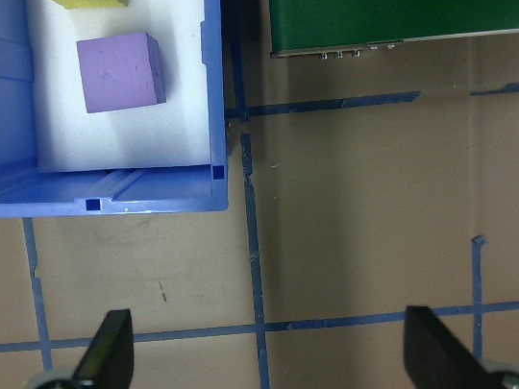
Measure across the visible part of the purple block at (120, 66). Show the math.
Physical size ~ 5.9 cm
Edges: (116, 36), (126, 108)
Size in the image = sqrt((126 - 116)**2 + (108 - 36)**2) = 73 px
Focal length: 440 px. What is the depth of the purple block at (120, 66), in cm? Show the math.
Distance = focal length * physical size / size in the image = 440 * 5.9 / 73 = 35.6 cm
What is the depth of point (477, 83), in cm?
45.6
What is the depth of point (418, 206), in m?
0.474
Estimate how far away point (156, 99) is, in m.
0.374
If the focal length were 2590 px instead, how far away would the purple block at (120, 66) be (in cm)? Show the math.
Distance = focal length * physical size / size in the image = 2590 * 5.9 / 73 = 209.3 cm
